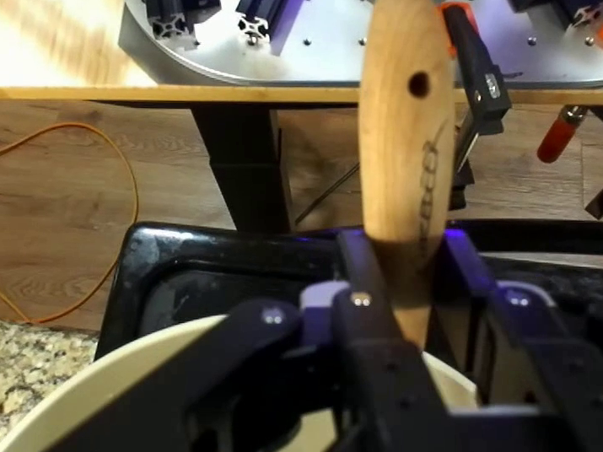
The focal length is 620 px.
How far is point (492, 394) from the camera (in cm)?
12.9
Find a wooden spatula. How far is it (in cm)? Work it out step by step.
Pixel: (406, 82)
Endpoints: (361, 164), (451, 164)
Size in the image = 451 − 361 = 90 px
Physical size ≈ 2.3 cm
Distance = focal length × physical size / size in the image = 620 × 2.3 / 90 = 15.8 cm
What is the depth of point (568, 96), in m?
0.442
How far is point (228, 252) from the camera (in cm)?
37.2
